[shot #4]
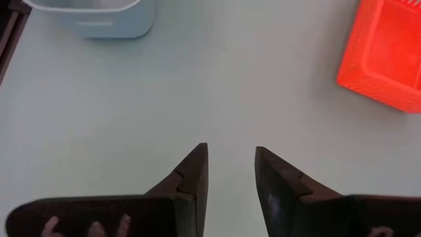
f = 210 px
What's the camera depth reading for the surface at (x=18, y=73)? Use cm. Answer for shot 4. 22.4 cm
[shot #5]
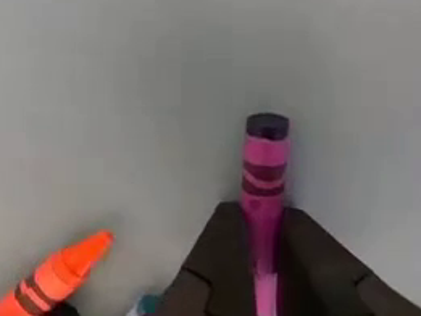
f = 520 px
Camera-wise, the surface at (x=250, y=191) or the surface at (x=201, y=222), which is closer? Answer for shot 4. the surface at (x=201, y=222)
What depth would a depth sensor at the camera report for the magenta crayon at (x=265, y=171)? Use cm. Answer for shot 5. 10.1 cm
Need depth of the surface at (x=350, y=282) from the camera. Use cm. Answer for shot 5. 7.1 cm
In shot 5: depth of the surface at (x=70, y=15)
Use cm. 9.4 cm
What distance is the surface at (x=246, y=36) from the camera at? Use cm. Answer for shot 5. 9.9 cm
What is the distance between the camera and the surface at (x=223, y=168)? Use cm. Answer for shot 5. 10.8 cm
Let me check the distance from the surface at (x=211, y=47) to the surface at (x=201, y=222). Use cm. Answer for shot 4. 19.7 cm
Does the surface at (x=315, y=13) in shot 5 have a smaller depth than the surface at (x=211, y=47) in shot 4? yes
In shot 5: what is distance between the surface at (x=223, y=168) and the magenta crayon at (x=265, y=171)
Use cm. 1.0 cm
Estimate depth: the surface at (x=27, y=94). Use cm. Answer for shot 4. 22.2 cm
